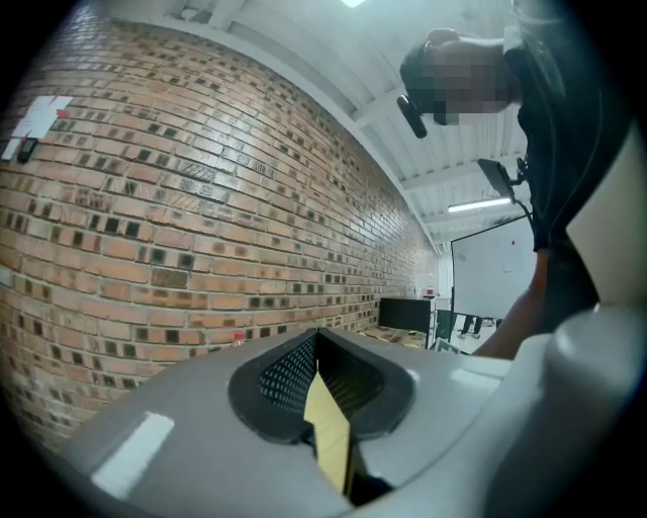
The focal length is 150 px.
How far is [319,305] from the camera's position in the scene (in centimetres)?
73.7

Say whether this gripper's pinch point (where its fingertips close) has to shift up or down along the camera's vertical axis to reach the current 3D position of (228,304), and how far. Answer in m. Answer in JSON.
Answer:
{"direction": "down", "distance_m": 0.106}

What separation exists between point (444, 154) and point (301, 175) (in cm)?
238.4

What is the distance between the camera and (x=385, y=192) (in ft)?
5.009

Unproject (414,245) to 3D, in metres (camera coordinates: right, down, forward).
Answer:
(1.597, -0.184, 2.335)

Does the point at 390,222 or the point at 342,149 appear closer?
the point at 342,149

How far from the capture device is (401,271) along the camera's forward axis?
169.5 cm

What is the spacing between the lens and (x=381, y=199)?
141.4 centimetres

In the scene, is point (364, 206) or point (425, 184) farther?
point (425, 184)

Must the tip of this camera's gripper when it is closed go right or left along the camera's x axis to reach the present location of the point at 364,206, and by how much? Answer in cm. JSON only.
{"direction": "right", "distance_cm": 33.7}

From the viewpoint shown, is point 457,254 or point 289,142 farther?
point 457,254

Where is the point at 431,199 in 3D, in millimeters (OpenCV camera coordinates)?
(2451, -1251, 2835)

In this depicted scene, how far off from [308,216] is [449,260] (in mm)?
5837

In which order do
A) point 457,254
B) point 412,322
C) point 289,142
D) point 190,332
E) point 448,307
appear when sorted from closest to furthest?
point 190,332, point 289,142, point 412,322, point 457,254, point 448,307

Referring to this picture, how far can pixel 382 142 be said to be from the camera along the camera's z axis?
5.390 feet

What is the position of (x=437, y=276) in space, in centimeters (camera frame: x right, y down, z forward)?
(409.2, 71.9, 456.6)

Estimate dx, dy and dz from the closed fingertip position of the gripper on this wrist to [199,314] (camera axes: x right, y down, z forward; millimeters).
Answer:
(-381, 126, 274)

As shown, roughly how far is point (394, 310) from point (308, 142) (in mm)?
1305

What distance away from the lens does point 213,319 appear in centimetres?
41.2

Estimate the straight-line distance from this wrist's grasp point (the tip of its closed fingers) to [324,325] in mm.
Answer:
702

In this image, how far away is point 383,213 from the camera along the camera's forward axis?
1408mm

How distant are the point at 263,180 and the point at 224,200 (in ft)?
0.609

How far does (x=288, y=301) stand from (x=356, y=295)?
0.512 meters

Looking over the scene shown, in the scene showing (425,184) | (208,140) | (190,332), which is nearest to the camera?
(190,332)

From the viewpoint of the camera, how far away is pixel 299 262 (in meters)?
0.670

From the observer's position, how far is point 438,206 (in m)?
3.073

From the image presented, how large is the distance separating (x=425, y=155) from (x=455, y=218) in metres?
2.444
